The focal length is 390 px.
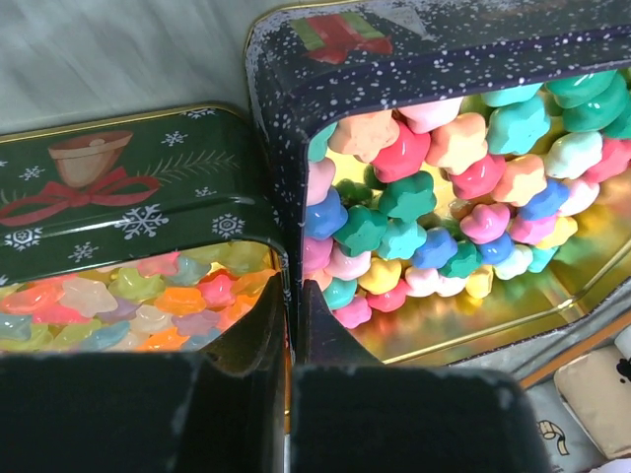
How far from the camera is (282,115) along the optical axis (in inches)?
3.54

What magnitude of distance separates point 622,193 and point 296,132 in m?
0.19

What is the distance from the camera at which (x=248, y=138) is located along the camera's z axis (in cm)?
11.8

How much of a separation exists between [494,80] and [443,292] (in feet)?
0.50

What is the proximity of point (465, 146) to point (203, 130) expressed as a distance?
0.09 metres

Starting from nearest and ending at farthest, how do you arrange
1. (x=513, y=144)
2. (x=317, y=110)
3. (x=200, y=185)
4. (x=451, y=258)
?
(x=317, y=110) < (x=200, y=185) < (x=513, y=144) < (x=451, y=258)

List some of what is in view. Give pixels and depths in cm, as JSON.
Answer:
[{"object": "dark snowy tin", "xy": [296, 90], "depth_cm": 8.7}, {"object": "green tin", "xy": [149, 187], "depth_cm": 10.4}]

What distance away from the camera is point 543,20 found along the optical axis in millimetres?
102

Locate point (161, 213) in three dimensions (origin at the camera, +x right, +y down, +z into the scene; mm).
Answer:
(-40, -7, 101)

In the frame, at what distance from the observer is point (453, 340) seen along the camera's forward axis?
0.23 metres

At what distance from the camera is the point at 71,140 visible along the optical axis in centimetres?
10.9

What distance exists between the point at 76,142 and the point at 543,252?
0.23 meters

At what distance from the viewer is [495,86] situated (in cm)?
8.9

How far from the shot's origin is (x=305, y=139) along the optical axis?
0.08 meters

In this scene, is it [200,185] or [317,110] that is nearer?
[317,110]

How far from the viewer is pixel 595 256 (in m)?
0.21

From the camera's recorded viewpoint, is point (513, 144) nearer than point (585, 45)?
No

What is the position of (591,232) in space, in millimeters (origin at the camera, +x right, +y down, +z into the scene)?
(152, -4, 210)
